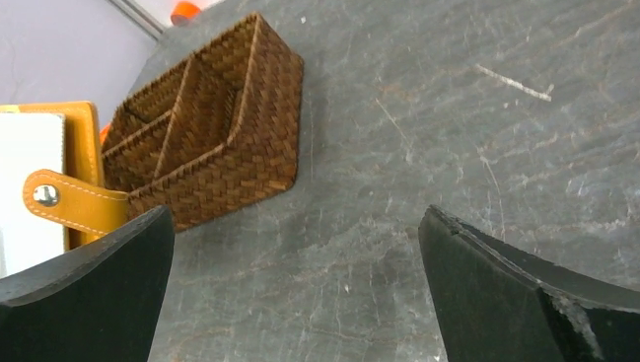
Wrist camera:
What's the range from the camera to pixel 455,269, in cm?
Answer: It's roughly 11.8 cm from the lens.
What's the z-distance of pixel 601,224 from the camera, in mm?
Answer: The depth is 233 mm.
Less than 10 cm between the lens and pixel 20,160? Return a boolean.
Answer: False
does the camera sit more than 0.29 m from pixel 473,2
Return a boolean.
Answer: True
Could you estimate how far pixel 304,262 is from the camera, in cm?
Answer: Roughly 34.0 cm.
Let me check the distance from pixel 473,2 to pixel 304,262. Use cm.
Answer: I'd say 26.6 cm.
